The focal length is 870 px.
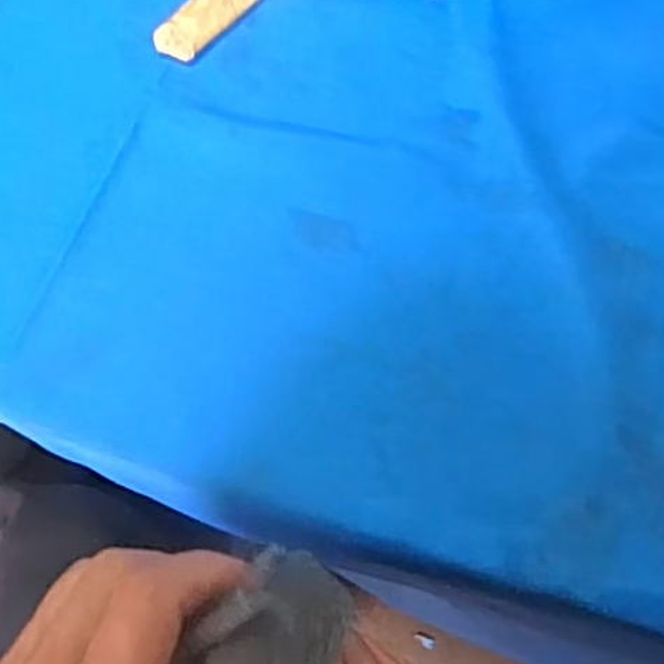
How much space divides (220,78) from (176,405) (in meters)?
0.16

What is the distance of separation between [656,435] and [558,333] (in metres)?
0.06

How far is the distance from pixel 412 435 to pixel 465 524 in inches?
1.75

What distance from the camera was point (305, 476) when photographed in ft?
1.21

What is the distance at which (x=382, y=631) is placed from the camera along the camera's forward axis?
0.93 m

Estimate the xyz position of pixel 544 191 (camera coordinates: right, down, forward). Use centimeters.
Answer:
(9.8, -6.3, 41.1)

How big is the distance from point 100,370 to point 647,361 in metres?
0.24

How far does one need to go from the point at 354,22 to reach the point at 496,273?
0.15m

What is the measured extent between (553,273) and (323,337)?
0.354 ft

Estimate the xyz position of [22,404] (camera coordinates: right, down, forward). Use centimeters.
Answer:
(-13.6, 3.3, 38.1)

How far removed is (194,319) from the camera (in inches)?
15.51

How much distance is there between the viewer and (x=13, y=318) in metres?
0.39

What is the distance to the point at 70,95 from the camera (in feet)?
1.40

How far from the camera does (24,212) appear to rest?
0.41 meters

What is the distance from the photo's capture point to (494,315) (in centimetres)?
39.2

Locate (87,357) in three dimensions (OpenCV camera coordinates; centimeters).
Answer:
(-10.9, 1.2, 38.9)

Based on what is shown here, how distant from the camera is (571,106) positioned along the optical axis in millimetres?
427

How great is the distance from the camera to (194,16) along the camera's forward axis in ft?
1.45
